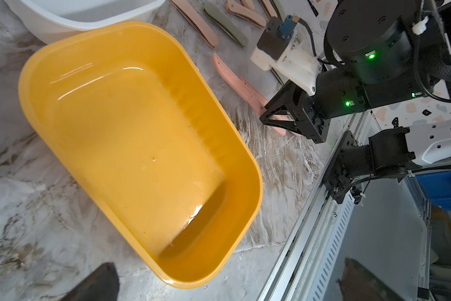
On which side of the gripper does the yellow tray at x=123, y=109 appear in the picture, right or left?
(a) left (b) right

a

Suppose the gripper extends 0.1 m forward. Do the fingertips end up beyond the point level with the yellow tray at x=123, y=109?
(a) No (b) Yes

a

